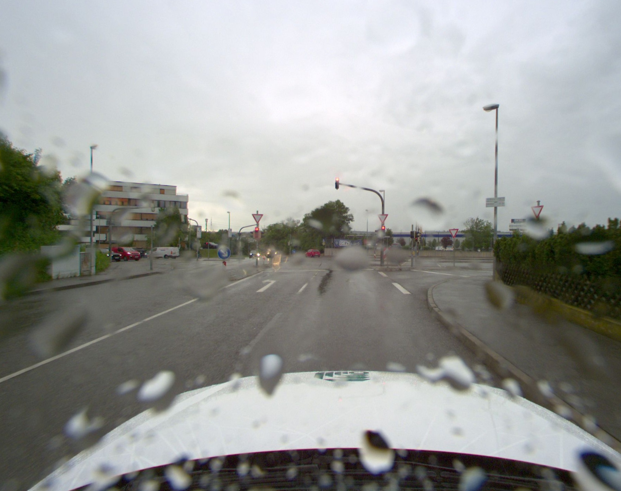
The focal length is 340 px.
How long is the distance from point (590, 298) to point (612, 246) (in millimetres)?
891

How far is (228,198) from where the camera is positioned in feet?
81.7

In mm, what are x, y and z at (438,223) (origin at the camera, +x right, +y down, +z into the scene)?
(10205, -1721, 25752)

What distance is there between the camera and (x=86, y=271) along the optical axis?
18.9m

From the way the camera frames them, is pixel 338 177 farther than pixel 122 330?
Yes

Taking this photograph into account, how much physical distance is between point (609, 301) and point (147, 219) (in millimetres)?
87910

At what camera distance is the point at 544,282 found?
661cm

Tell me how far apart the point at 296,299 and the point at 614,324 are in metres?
6.96

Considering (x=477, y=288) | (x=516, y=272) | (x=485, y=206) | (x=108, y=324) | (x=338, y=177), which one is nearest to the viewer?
(x=108, y=324)

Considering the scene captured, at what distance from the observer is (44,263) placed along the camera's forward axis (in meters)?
16.5

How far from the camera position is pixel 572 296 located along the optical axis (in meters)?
5.62

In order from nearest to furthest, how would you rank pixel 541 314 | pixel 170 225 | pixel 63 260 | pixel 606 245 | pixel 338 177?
pixel 606 245 → pixel 541 314 → pixel 63 260 → pixel 338 177 → pixel 170 225

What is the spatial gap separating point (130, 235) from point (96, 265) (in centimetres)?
6490

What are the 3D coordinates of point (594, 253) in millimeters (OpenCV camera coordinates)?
(5058, 134, 5567)

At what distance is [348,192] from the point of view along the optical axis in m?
25.4

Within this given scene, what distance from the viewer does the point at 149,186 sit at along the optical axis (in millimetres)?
81606

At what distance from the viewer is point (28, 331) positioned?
6.84 meters

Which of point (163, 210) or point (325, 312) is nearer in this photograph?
point (325, 312)

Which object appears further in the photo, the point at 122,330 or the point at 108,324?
the point at 108,324

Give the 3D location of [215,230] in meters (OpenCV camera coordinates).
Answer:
(-4.39, -0.69, 16.37)

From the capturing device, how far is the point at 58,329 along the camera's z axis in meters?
6.81

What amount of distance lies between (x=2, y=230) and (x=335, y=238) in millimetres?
54890

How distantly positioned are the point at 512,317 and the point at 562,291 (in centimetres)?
104
